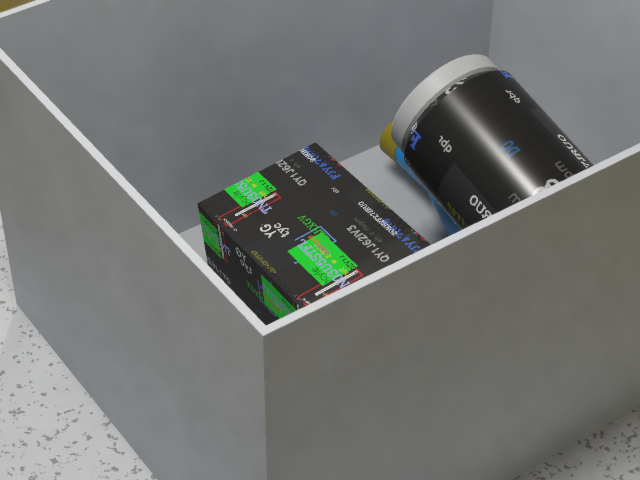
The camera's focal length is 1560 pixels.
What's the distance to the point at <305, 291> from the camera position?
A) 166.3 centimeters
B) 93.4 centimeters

B)

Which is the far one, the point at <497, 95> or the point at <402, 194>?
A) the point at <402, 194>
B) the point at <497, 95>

A)

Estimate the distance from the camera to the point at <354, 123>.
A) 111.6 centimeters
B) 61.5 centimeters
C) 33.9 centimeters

A)

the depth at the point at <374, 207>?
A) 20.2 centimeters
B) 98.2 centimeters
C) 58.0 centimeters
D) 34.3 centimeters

B)

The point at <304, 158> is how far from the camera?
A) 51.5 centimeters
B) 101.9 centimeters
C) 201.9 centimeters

B)

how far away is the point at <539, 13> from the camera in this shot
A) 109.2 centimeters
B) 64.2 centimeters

A)

